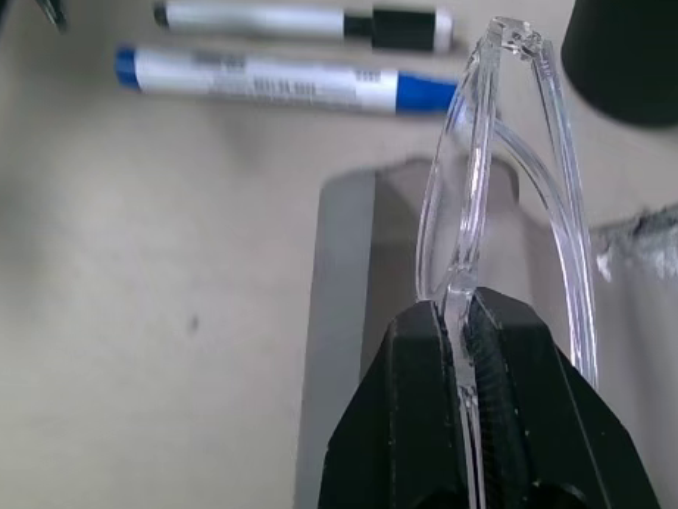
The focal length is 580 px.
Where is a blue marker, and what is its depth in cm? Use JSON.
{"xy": [147, 69], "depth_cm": 20.0}
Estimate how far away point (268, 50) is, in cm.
21.6
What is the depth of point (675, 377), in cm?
16.0
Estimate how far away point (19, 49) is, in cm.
21.2
